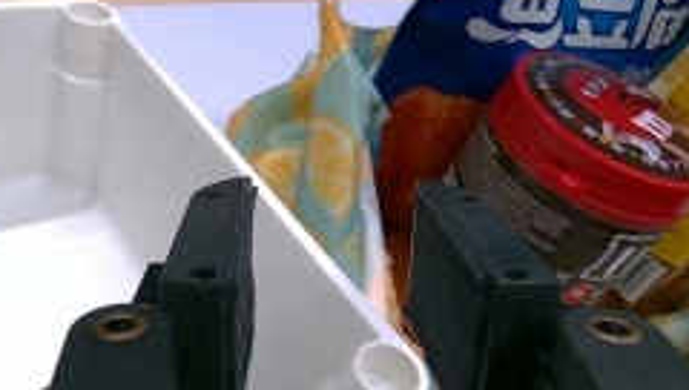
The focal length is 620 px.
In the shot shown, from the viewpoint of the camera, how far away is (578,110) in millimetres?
176

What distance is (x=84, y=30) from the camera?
225 mm

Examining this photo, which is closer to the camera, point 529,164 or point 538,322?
point 538,322

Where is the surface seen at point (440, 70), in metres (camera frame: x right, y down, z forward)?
(0.032, -0.043, 0.221)

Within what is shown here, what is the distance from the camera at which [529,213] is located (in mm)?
177

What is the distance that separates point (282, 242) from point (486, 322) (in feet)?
0.343

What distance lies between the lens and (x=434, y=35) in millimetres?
216

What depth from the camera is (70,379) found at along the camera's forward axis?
0.197ft

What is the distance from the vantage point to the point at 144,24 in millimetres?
394

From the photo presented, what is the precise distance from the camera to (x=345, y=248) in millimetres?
195

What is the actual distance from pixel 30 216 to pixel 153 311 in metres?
0.202

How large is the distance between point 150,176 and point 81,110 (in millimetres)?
44

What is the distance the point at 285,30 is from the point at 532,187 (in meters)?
0.321

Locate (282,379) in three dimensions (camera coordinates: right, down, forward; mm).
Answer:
(-19, 57, 188)

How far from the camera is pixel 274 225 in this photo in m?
0.179

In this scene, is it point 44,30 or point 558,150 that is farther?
point 44,30

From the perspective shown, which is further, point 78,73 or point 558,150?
point 78,73

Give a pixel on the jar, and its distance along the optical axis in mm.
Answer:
[589, 153], 164 mm
